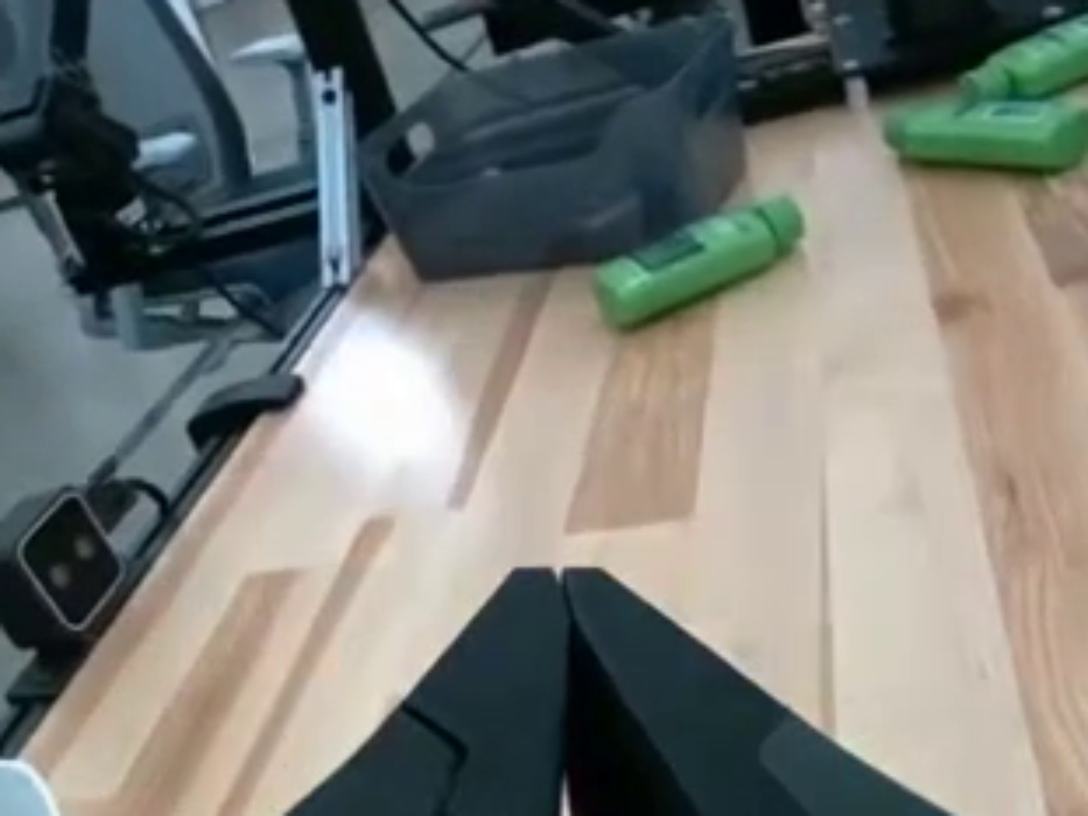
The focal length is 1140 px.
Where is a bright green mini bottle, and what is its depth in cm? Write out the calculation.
Pixel: (743, 239)
Opposite edges: (598, 306), (799, 215)
Size in the image = √((799 - 598)² + (306 - 215)²) = 221 px
Real size ≈ 10.4 cm
Depth = focal length × real size / size in the image = 1140 × 10.4 / 221 = 53.6 cm
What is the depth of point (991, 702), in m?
0.280
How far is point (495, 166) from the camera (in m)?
0.690
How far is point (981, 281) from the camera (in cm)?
45.6
